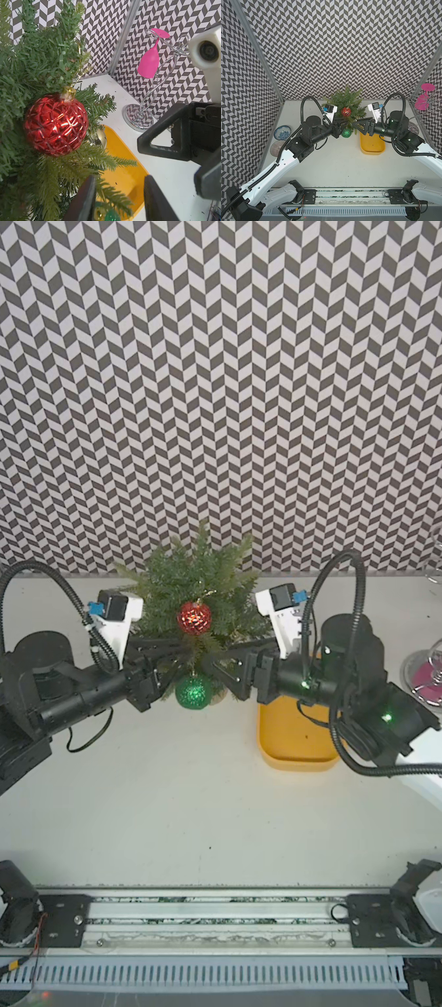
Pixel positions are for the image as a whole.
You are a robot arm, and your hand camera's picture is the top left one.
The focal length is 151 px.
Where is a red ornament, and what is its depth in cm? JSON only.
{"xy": [57, 124], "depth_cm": 12.0}
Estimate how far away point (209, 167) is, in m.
0.099
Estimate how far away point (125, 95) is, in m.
0.800
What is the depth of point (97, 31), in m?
0.687
